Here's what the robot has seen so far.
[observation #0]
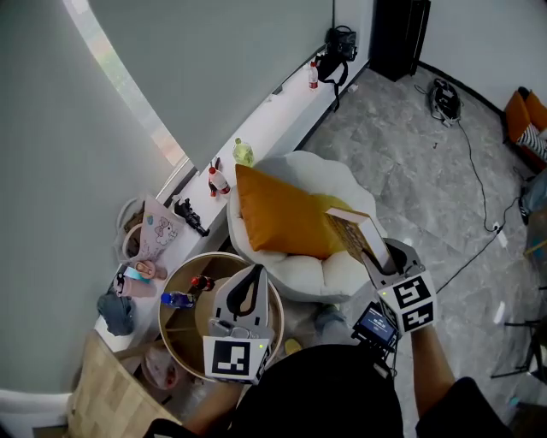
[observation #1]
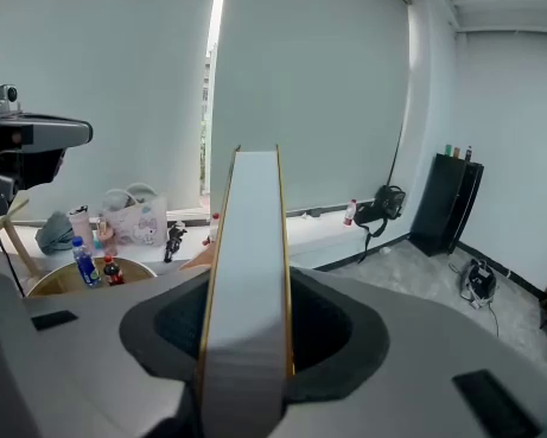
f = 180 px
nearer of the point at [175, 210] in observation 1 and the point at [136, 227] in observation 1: point at [136, 227] in observation 1
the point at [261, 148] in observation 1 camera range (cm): 94
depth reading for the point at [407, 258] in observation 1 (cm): 168
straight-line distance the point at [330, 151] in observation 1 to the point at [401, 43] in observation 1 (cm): 131
